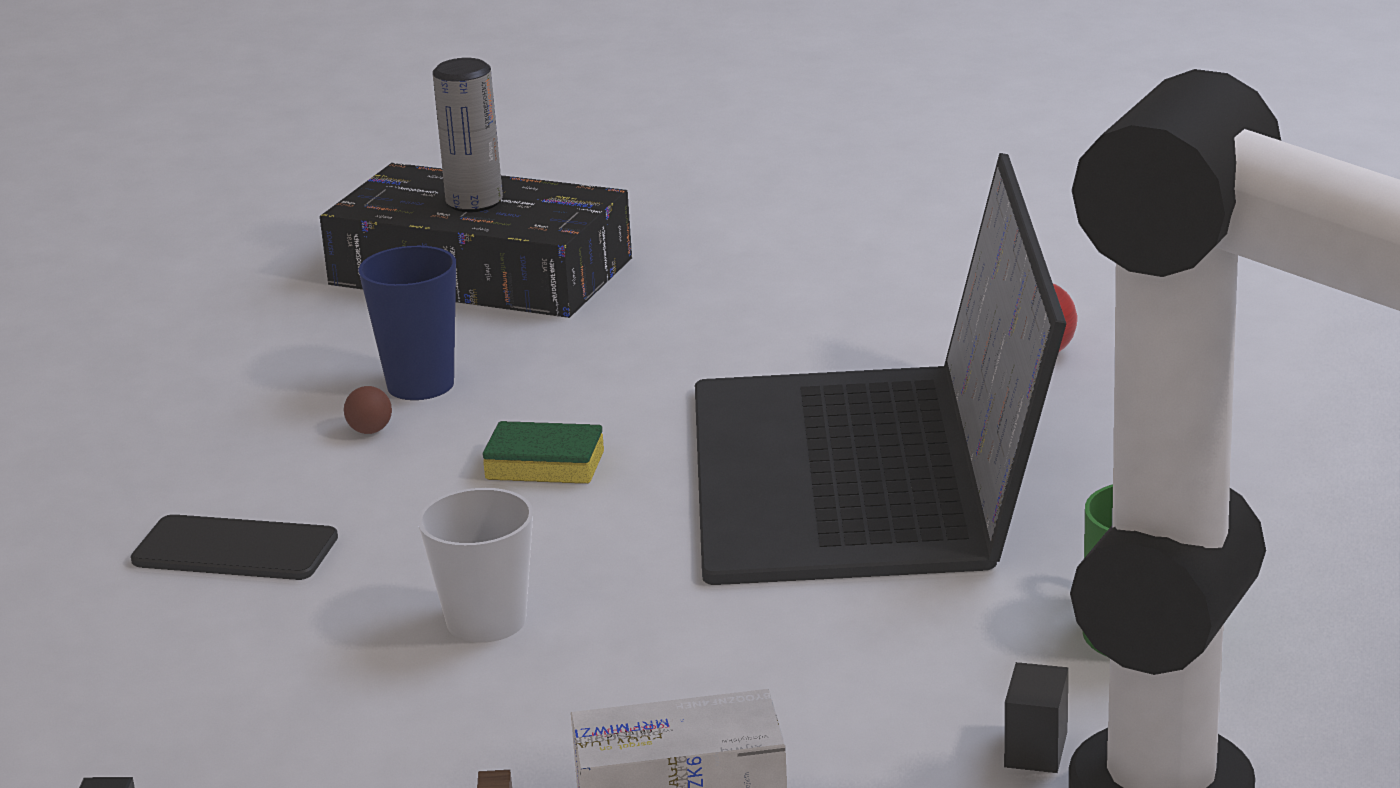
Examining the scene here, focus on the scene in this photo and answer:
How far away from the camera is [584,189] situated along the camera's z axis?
2.392 meters

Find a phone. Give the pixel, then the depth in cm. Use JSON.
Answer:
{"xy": [235, 547], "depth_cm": 195.1}

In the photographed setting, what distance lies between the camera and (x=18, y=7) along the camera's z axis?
321.1 cm

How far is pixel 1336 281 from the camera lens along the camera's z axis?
1.367 meters

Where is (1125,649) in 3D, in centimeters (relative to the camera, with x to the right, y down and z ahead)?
(25.1, 15.1, 151.0)

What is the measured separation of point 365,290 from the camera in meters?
2.140

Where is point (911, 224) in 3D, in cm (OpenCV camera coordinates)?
(20.3, -16.3, 245.8)

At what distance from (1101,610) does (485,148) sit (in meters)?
0.993

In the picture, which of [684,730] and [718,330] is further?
[718,330]

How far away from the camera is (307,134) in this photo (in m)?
2.758

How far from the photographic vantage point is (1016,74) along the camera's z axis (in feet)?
9.229

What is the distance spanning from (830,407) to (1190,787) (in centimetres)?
61.3

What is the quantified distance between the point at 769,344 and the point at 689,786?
2.400 feet

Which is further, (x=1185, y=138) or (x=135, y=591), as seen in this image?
(x=135, y=591)

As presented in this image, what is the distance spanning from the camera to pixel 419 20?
10.120 ft

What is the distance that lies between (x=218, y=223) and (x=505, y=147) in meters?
0.324

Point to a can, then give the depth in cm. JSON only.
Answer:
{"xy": [467, 134], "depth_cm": 231.7}

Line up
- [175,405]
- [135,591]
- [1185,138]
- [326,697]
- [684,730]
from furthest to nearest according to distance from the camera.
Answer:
[175,405] > [135,591] > [326,697] > [684,730] > [1185,138]

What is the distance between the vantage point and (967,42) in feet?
9.562
